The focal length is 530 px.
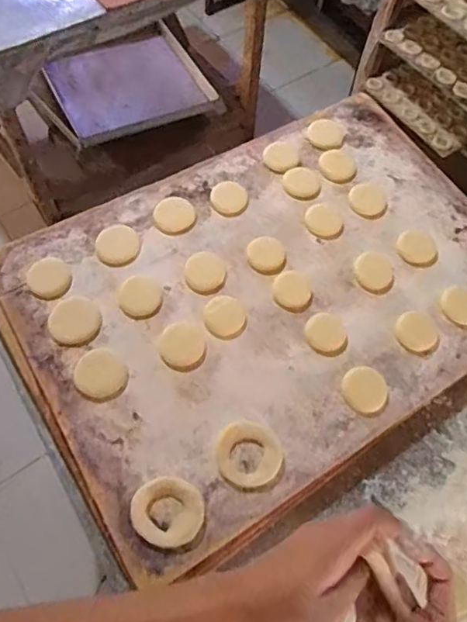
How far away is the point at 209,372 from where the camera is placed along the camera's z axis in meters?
0.61

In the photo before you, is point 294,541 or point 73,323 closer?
point 294,541

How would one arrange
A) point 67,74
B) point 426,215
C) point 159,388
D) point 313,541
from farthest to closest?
1. point 67,74
2. point 426,215
3. point 159,388
4. point 313,541

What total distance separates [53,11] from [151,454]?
1.17 meters

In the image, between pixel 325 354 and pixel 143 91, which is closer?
pixel 325 354

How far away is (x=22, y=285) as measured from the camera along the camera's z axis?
2.102 ft

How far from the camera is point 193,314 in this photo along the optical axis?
63.8 centimetres

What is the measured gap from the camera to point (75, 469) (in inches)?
22.58

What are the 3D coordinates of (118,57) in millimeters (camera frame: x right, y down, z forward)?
(-437, -960, 1952)

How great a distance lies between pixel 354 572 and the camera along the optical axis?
390mm

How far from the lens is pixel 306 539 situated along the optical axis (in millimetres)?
402

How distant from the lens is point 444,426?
63.5cm

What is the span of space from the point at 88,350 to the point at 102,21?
99.5 centimetres

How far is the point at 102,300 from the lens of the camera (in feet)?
2.08

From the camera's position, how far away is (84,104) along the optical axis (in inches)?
71.08

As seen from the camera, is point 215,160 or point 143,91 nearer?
point 215,160

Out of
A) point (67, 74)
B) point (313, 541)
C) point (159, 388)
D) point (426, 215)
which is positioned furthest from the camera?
point (67, 74)

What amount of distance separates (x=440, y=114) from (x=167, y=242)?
1579 mm

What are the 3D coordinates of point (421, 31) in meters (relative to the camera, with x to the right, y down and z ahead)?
(0.634, -0.941, 1.709)

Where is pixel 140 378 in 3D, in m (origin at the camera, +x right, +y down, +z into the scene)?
(-0.104, 0.074, 0.599)

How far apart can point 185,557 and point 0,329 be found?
1.085ft

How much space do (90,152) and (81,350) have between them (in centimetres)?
131.0

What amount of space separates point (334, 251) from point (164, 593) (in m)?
0.44
